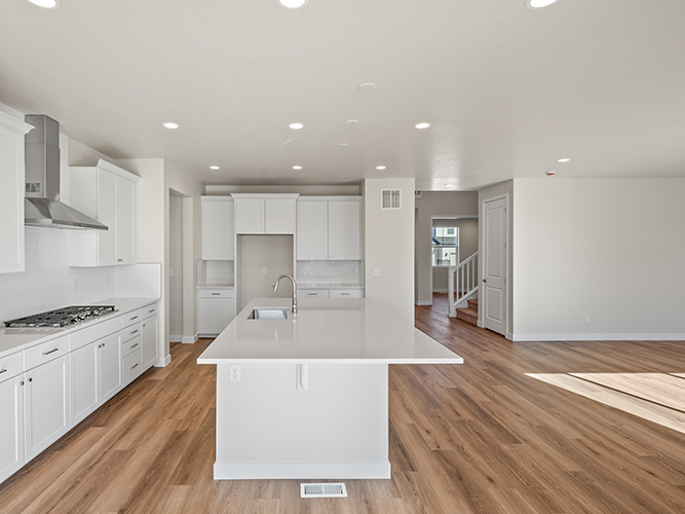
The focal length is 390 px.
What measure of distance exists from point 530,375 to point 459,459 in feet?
7.68

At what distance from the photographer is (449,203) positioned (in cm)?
1065

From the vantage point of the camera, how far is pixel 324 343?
7.49 feet

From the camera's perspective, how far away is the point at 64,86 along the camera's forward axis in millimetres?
2454

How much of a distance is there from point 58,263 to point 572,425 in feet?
15.4

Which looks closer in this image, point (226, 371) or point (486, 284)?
point (226, 371)

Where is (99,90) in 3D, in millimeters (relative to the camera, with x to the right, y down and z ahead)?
(-1695, -1154, 2547)

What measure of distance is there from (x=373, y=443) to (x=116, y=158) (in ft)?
13.9

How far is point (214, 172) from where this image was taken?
17.8 feet

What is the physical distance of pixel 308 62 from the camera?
2.29 m

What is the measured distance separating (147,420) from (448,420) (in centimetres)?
251

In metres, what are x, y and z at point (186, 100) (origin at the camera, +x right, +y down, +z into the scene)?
(-1.15, -1.15, 2.77)

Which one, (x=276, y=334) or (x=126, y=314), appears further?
(x=126, y=314)

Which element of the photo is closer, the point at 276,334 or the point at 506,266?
the point at 276,334

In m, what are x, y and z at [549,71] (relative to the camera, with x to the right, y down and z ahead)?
(1.26, -1.14, 2.58)

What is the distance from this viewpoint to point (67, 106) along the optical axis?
9.17 feet

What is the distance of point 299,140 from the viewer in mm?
3918

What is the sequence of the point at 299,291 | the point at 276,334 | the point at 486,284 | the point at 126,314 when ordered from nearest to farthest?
the point at 276,334
the point at 126,314
the point at 299,291
the point at 486,284

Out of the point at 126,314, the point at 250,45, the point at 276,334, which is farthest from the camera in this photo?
the point at 126,314

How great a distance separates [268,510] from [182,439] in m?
1.08

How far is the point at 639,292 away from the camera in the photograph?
6.73m

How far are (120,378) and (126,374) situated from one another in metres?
0.14

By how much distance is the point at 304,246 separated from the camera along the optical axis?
6311 millimetres
